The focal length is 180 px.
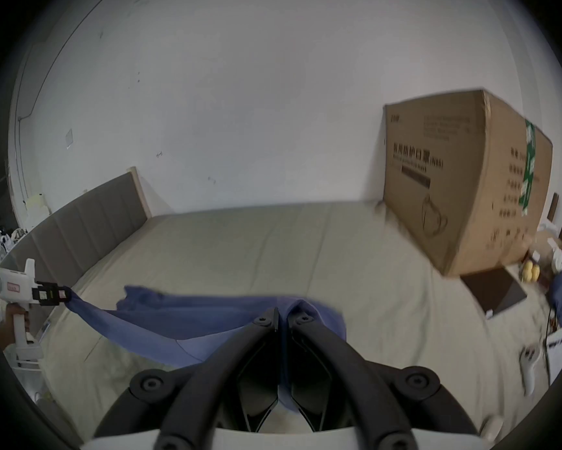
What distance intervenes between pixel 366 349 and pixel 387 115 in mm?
914

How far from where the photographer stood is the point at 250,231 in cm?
72.4

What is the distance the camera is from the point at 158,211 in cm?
110.7

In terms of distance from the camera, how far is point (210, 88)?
0.724 meters

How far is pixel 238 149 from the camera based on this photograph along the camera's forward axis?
2.856 ft

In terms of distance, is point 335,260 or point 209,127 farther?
point 209,127

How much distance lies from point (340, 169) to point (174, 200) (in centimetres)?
100.0

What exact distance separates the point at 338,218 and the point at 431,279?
1.434 ft

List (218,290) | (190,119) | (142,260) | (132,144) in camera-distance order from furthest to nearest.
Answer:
(132,144) → (190,119) → (142,260) → (218,290)

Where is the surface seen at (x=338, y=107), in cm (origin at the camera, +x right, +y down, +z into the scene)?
(26.1, -54.7, 71.7)

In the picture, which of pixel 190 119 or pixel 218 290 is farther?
pixel 190 119

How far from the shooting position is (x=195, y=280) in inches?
19.59

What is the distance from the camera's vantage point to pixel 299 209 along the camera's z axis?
869mm

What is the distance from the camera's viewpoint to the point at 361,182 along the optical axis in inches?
34.48

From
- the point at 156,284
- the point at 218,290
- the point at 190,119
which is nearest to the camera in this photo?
the point at 218,290

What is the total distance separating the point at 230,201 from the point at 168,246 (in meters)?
0.437

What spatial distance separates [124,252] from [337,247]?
979mm

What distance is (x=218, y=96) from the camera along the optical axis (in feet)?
2.439

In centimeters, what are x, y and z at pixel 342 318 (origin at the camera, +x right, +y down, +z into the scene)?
(13.0, 19.6, 34.0)

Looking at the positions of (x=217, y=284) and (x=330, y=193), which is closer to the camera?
(x=217, y=284)

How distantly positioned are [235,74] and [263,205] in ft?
2.333

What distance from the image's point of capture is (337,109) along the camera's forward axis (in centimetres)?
72.1

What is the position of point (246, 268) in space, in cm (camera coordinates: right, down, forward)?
(-10.1, 12.8, 52.4)
